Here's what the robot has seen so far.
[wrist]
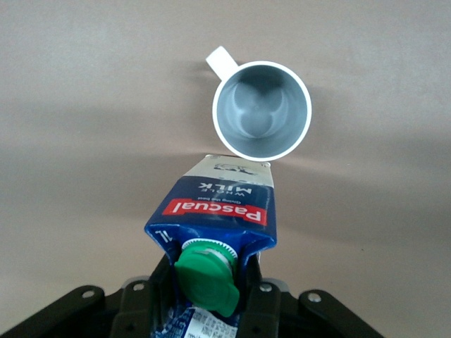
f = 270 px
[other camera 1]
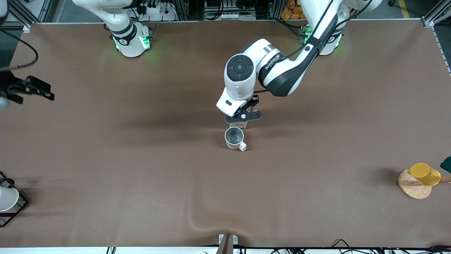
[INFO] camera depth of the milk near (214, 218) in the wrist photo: 137 mm
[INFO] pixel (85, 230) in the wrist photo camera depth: 383 mm
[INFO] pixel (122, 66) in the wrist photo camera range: 316 mm
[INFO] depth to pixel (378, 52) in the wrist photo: 293 mm
